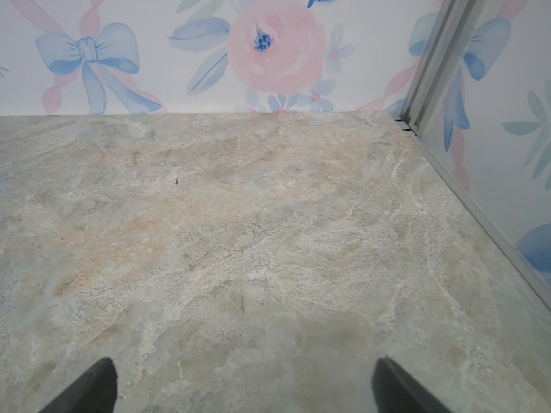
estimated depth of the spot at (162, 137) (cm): 37.3
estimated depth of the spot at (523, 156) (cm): 31.9
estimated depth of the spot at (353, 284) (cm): 23.0
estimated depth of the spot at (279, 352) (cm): 18.8
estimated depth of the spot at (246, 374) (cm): 17.7
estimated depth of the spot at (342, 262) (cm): 24.5
